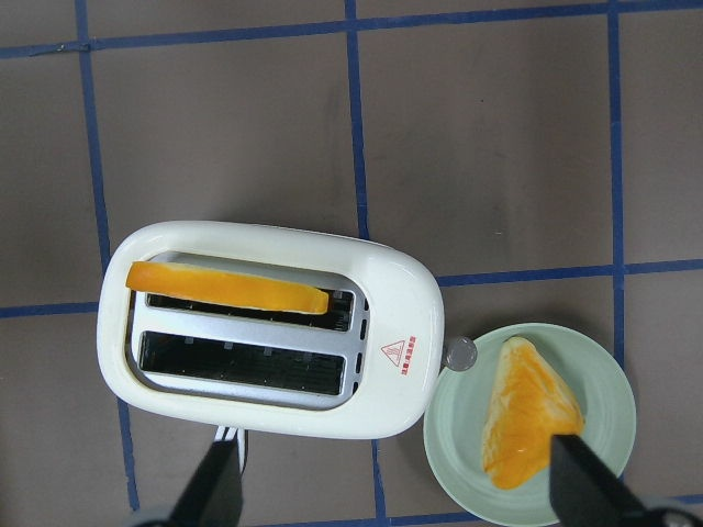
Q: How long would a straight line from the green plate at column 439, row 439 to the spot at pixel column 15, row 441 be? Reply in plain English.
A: Best guess: 16.5 inches.
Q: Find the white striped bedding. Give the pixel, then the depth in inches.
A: I can't find the white striped bedding in this picture.
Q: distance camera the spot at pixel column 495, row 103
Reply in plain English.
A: Roughly 18.5 inches.
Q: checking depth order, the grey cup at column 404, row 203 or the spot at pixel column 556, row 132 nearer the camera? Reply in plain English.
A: I can't tell, because I don't see any grey cup.
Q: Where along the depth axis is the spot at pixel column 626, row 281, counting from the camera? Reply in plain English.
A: Depth: 19.1 inches.
